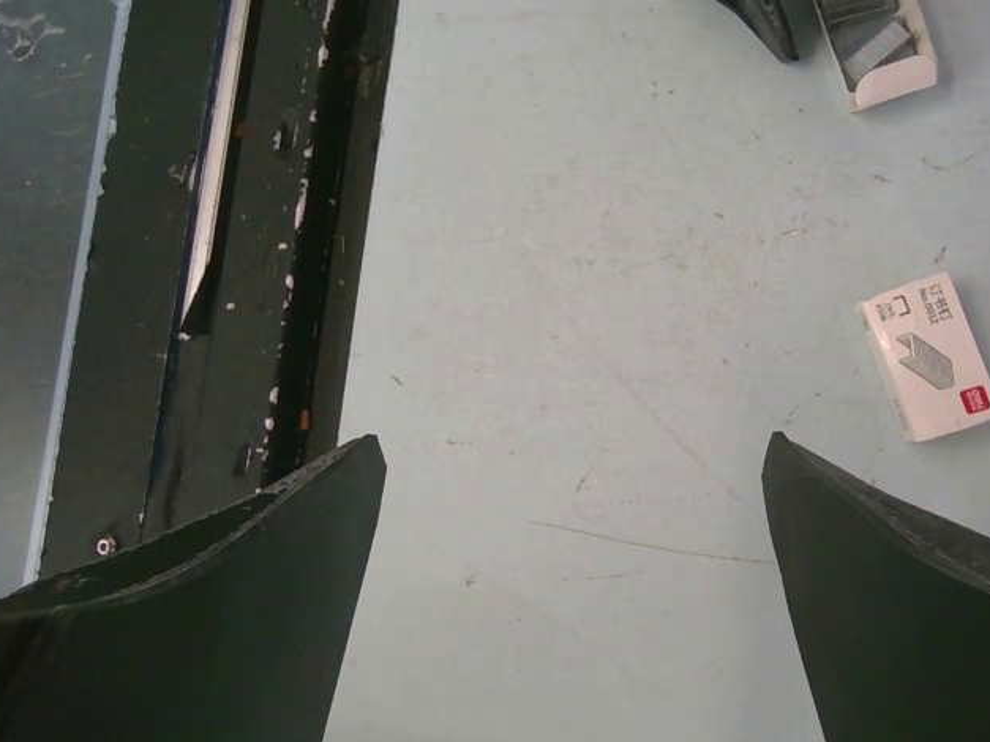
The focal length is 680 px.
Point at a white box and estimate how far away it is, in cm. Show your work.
Position in the image: (922, 343)
Endpoints: (902, 287), (956, 431)
Apparent span = sqrt((956 - 902)**2 + (431 - 287)**2) = 154 px
Actual span ~ 5.3 cm
Depth = focal length * actual span / apparent span = 680 * 5.3 / 154 = 23.4 cm
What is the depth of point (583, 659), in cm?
27.2
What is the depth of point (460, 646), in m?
0.285
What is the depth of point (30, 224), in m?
0.355
